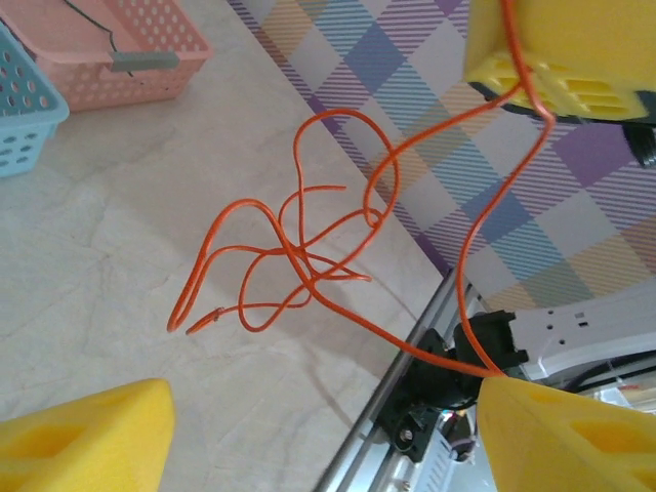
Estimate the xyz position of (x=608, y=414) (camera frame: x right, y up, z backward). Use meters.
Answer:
(0.051, -0.030, -0.071)

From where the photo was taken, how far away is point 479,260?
75.8 centimetres

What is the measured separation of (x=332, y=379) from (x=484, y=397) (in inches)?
14.51

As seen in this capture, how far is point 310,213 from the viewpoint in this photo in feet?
1.865

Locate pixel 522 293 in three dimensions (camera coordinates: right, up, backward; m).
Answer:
(0.369, -0.085, -0.739)

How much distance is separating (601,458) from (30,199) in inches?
15.89

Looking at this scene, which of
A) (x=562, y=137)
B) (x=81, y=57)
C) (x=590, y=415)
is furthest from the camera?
(x=562, y=137)

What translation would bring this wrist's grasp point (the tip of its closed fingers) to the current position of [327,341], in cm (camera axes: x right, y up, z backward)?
(0.5, -7.4, -37.4)

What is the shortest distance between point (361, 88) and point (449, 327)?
0.458 m

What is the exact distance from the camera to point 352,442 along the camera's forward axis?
1.366 ft

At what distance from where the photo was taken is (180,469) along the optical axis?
0.304m

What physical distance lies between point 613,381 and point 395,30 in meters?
0.708

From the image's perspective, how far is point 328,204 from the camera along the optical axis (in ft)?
2.005

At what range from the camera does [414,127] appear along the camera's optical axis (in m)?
0.730

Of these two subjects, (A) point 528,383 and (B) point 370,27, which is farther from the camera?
(B) point 370,27

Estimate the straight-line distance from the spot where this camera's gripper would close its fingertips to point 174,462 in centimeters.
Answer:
27.2

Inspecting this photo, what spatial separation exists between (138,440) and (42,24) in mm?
525

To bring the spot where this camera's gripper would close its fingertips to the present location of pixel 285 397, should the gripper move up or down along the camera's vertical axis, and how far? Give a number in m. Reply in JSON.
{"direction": "down", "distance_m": 0.112}

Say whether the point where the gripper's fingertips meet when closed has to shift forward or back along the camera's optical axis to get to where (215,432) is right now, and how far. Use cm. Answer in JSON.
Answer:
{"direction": "forward", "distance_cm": 24.2}

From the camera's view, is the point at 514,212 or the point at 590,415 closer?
the point at 590,415

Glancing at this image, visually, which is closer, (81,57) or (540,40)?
(540,40)

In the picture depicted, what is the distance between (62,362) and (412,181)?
63.3cm

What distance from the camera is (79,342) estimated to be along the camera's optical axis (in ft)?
0.997

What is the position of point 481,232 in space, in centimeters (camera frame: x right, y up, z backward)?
(29.2, 2.8, -73.7)

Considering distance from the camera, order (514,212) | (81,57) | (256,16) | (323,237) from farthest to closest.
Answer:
1. (256,16)
2. (514,212)
3. (323,237)
4. (81,57)

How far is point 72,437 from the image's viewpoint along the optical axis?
0.070m

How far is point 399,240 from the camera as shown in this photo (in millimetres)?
690
